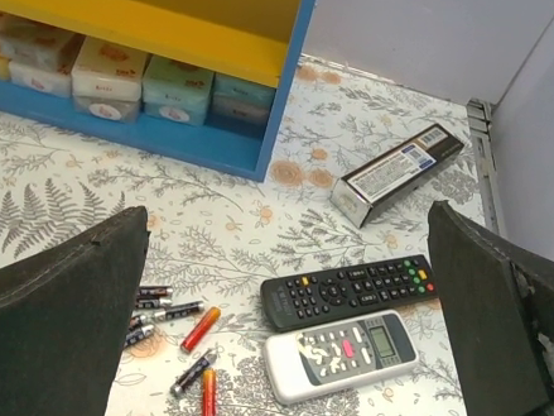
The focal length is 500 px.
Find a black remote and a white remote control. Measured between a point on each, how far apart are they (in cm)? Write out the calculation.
Black remote: at (318, 299), depth ~ 44.1 cm
White remote control: at (360, 350), depth ~ 42.2 cm
Gap across the image ~ 5.2 cm
Depth gap = 44.1 - 42.2 = 1.9 cm
Distance = sqrt(gap across the image**2 + depth gap**2) = sqrt(5.2**2 + 1.9**2) = 5.5 cm
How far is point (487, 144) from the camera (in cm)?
73.0
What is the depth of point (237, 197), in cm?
52.7
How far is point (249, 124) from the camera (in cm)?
58.8
